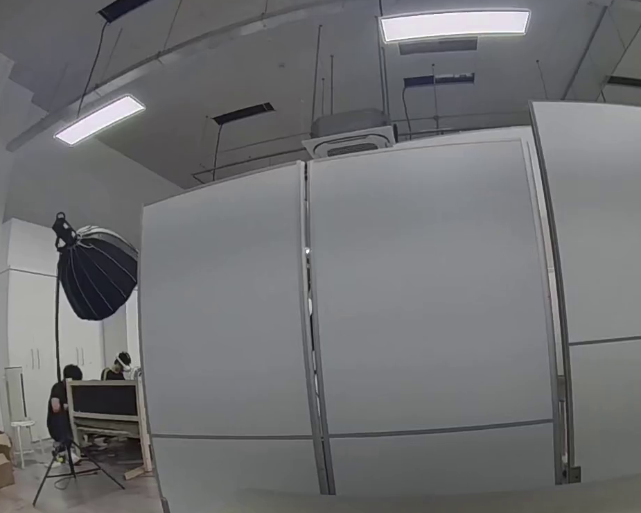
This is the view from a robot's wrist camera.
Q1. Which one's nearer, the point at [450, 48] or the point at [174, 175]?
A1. point at [450, 48]

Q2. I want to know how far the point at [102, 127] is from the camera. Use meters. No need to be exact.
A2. 3.9

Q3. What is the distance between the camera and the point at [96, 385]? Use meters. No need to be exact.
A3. 3.5

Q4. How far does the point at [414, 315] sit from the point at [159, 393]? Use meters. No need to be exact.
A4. 1.3

